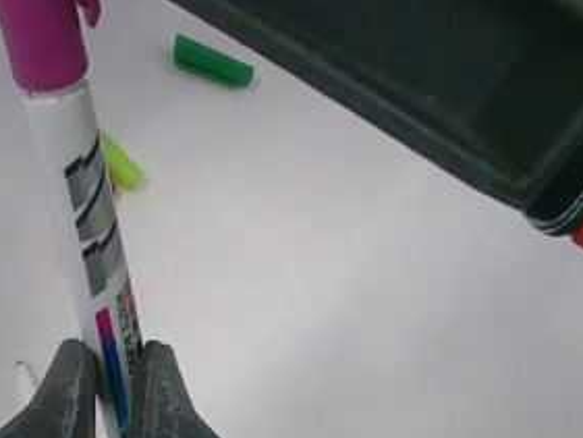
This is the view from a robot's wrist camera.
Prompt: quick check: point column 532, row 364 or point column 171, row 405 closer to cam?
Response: Point column 171, row 405.

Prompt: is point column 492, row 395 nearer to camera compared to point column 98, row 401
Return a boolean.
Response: False

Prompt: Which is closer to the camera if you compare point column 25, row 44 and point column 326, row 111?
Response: Point column 25, row 44.

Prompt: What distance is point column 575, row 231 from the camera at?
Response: 4.1 in.

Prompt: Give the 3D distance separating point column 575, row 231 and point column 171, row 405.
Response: 2.2 in.

